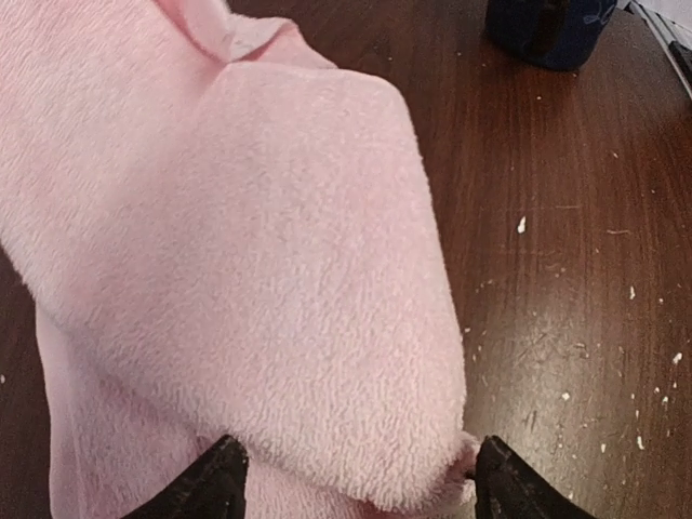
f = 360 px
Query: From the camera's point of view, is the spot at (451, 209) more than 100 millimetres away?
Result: Yep.
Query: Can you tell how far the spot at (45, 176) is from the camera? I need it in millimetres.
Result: About 103 millimetres.
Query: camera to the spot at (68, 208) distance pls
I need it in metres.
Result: About 0.108 metres.
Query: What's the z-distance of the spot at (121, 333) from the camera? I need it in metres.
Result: About 0.105 metres.
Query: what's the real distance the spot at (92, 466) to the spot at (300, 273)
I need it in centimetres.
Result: About 11.2 centimetres.
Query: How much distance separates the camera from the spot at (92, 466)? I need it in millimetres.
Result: About 100 millimetres.
